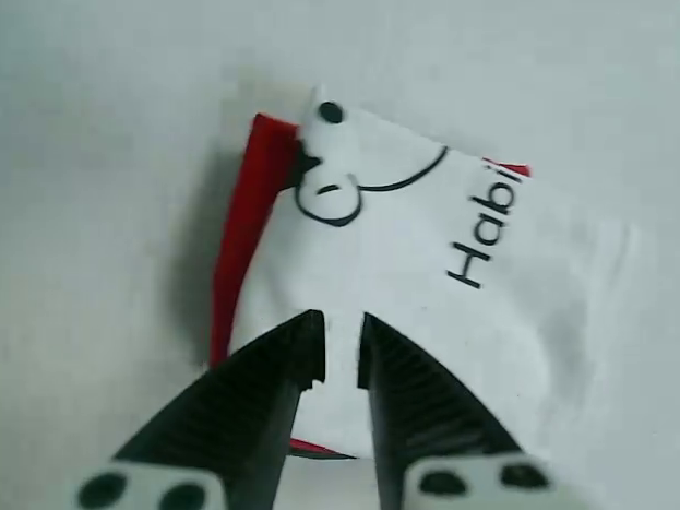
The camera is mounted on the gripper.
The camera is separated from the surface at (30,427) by twenty-five centimetres.
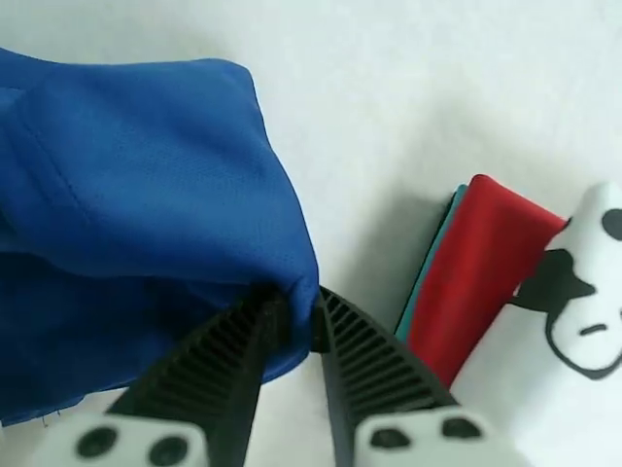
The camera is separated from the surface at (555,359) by fourteen centimetres.
